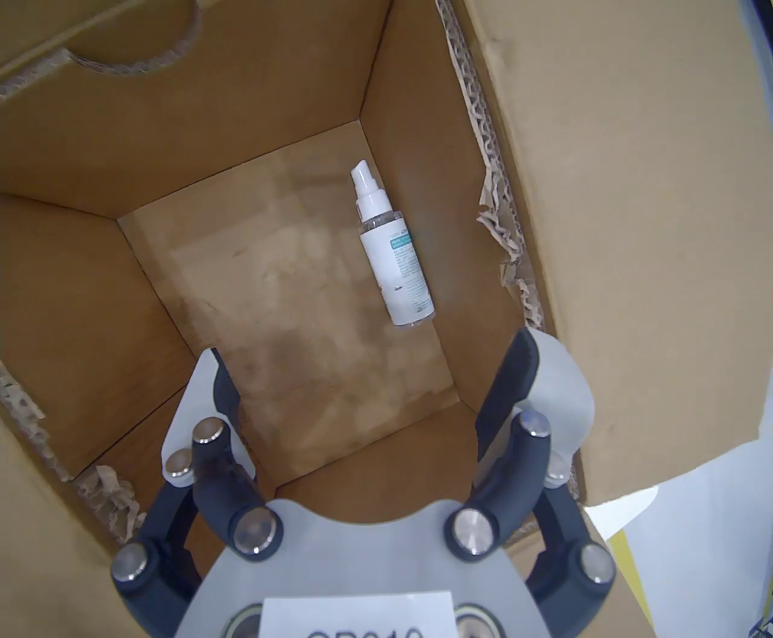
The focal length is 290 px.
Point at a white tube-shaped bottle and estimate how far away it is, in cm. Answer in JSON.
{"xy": [388, 244], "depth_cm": 23.4}
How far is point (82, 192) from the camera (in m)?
0.169
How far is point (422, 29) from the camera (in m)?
0.119
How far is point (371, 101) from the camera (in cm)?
20.3
